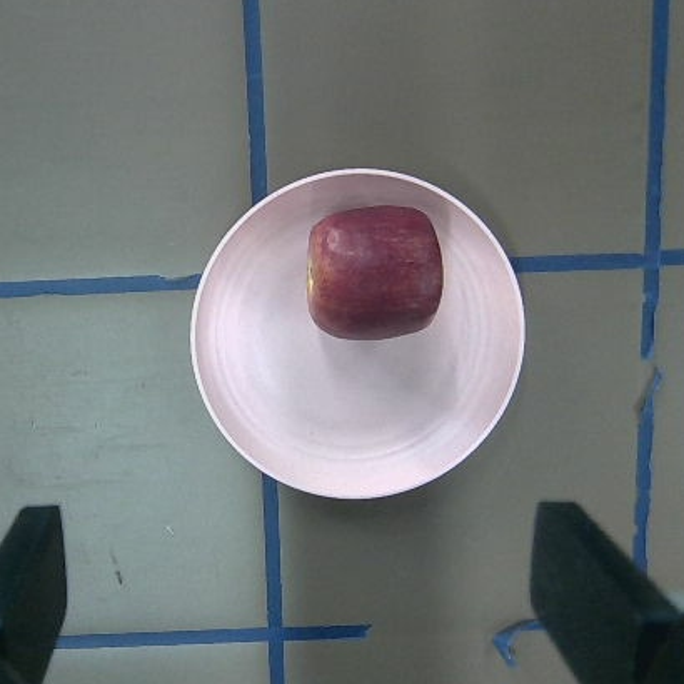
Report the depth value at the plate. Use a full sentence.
From the lens, the plate is about 48.9 centimeters away.
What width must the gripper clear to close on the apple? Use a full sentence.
The width across the apple works out to 7.1 centimeters.
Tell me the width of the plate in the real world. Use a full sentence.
In reality, the plate is 19.6 centimeters wide.
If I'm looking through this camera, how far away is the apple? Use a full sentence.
From the viewpoint of this photo, the apple is 39.7 centimeters away.
